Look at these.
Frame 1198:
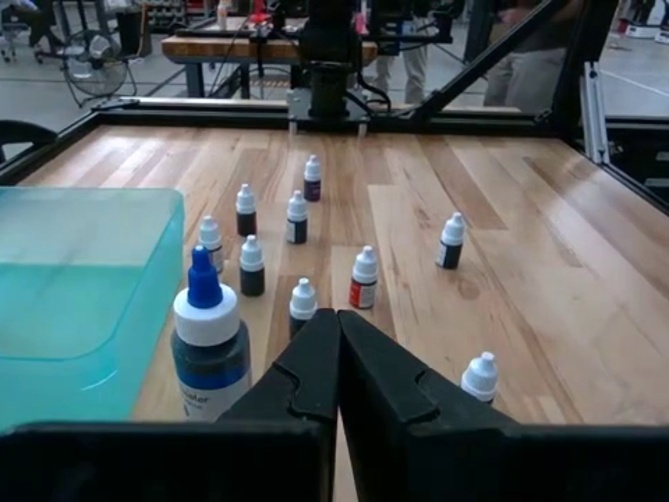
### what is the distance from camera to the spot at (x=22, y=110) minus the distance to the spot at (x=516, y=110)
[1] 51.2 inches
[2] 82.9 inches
[2]

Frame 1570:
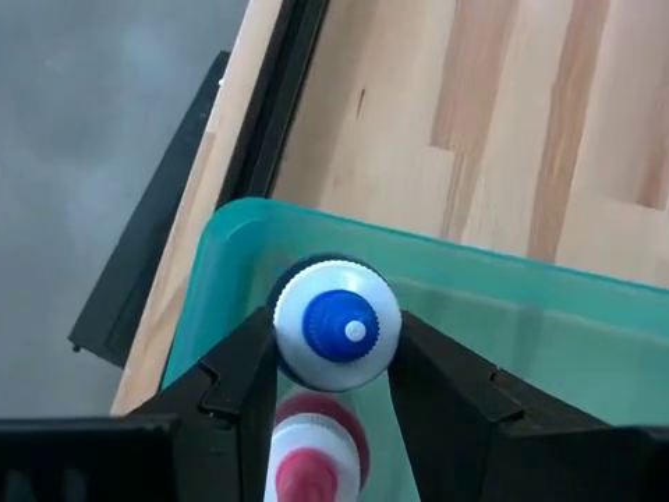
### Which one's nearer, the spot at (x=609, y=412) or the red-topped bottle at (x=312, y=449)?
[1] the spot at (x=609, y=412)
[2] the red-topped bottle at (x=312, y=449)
[2]

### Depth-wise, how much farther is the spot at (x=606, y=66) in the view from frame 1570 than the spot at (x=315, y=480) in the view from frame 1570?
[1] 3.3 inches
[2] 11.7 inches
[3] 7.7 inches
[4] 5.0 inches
[4]

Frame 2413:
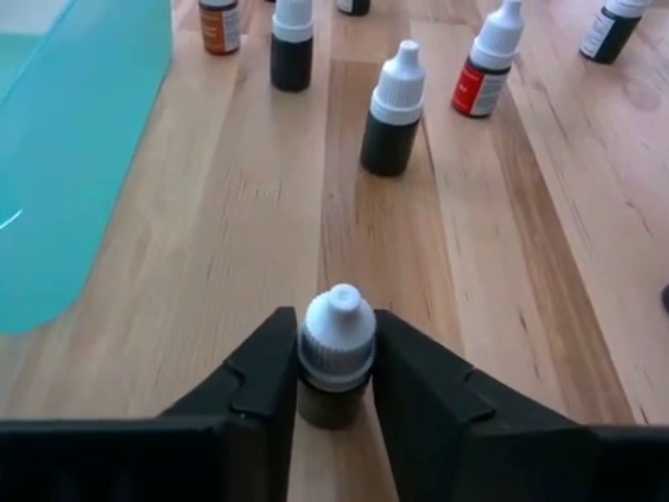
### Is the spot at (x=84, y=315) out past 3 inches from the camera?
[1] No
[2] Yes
[2]

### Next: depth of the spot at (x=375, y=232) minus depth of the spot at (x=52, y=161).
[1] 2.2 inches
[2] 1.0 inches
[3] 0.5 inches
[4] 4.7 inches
[1]

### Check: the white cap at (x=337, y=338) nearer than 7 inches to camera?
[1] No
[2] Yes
[2]

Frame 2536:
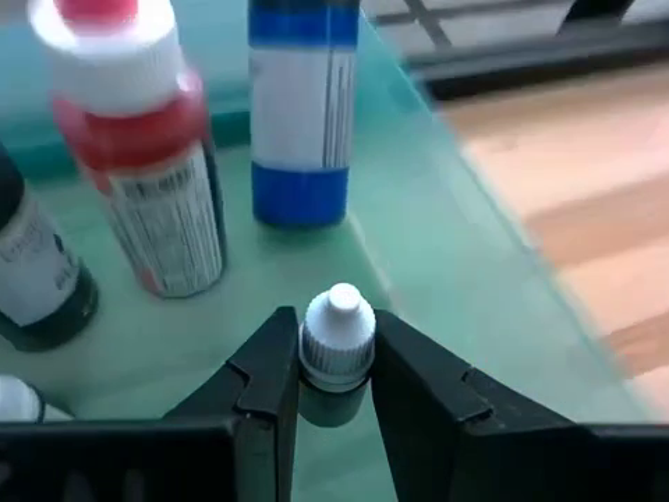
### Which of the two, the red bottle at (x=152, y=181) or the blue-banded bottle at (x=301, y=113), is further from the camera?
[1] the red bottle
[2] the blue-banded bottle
[2]

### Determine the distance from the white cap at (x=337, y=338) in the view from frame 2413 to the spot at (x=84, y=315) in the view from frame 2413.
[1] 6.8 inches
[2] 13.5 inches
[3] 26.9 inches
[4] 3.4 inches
[4]

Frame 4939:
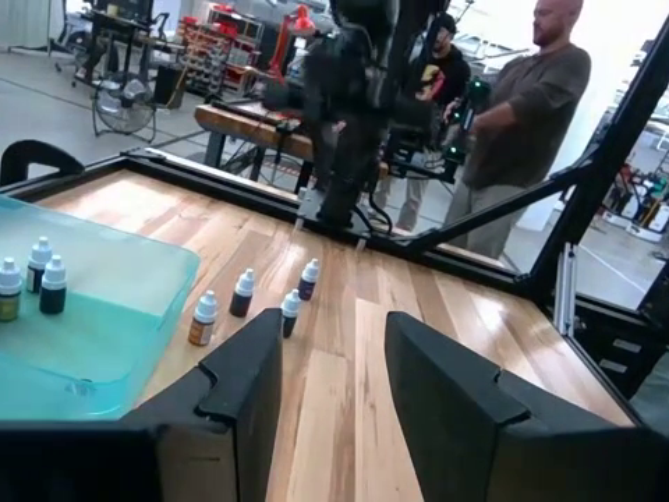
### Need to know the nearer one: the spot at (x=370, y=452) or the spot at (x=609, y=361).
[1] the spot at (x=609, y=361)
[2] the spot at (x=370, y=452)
[2]

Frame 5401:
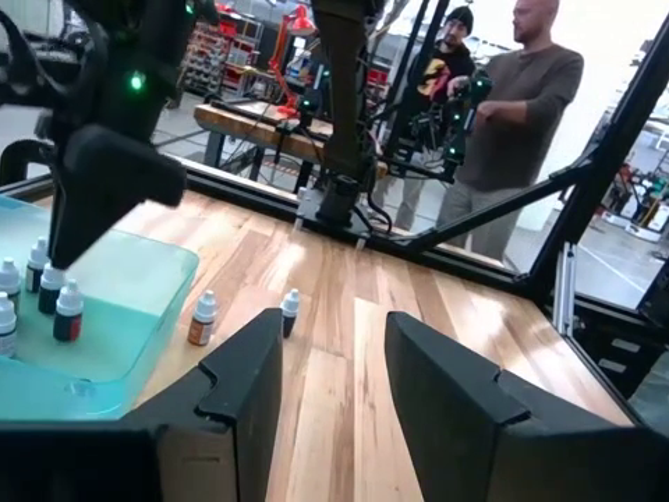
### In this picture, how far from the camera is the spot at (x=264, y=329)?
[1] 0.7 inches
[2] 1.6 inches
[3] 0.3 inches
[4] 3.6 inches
[4]

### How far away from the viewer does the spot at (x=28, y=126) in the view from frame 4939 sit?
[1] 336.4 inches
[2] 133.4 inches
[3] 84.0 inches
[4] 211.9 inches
[2]

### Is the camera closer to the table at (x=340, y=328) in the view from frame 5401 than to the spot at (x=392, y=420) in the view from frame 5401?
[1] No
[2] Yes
[1]

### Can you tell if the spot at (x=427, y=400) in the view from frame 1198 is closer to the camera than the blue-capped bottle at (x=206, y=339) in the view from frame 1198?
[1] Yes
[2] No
[1]

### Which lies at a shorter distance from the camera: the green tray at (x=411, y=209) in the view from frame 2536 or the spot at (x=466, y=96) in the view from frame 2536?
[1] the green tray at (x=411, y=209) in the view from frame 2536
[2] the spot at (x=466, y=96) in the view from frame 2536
[1]

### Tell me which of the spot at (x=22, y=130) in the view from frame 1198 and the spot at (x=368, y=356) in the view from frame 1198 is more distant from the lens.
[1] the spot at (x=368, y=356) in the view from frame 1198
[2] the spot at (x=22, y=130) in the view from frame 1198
[2]

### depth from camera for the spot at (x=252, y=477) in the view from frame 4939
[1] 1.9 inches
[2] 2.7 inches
[2]

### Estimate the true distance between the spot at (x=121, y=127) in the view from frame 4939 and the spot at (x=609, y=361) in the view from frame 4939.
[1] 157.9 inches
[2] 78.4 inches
[1]

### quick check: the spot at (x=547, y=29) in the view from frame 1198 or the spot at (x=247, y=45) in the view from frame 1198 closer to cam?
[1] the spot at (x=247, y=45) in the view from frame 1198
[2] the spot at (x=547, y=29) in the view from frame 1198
[2]

